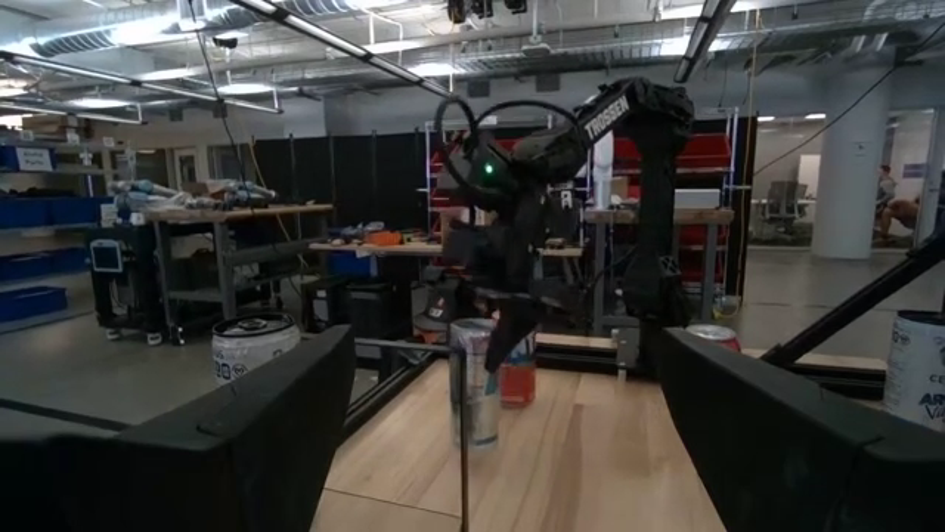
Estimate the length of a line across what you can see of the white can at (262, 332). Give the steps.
Actual span ≈ 5.6 cm
Opposite edges: (212, 358), (291, 319)
Span in the image = √((291 − 212)² + (358 − 319)²) = 88 px
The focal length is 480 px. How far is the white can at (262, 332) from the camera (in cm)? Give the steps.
Distance from the camera = focal length × actual span / span in the image = 480 × 5.6 / 88 = 30.5 cm
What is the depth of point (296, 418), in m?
0.072
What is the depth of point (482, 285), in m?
0.508
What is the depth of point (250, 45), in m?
4.822
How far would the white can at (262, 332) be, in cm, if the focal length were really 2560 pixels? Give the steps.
Distance from the camera = focal length × actual span / span in the image = 2560 × 5.6 / 88 = 162.9 cm
